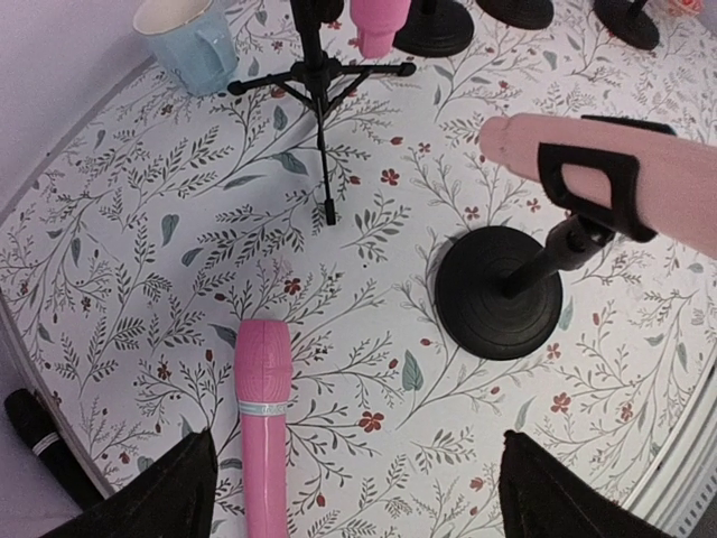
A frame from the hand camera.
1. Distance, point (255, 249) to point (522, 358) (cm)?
approximately 24.4 centimeters
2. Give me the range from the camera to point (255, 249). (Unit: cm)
approximately 32.0 centimeters
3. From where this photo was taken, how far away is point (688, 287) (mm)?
approximately 299 millimeters
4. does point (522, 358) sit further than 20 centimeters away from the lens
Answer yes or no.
yes
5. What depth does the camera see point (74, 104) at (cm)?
approximately 36.4 centimeters
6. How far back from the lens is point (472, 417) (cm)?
approximately 28.1 centimeters
